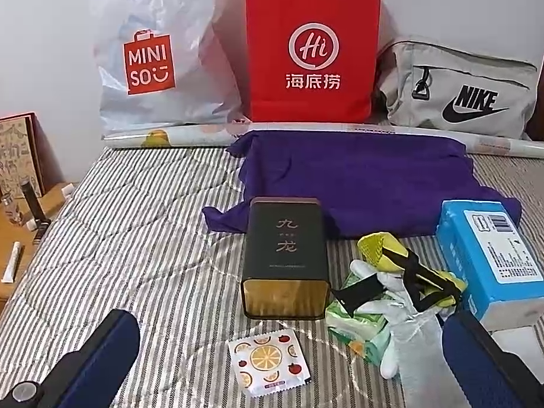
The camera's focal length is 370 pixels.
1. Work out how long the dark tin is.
I'd put the dark tin at 13 centimeters.
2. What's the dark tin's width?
Best guess: 8 centimeters.
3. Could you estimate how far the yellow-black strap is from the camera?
It's about 29 centimeters away.
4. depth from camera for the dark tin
Estimated at 33 centimeters.
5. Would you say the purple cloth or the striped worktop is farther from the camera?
My answer is the purple cloth.
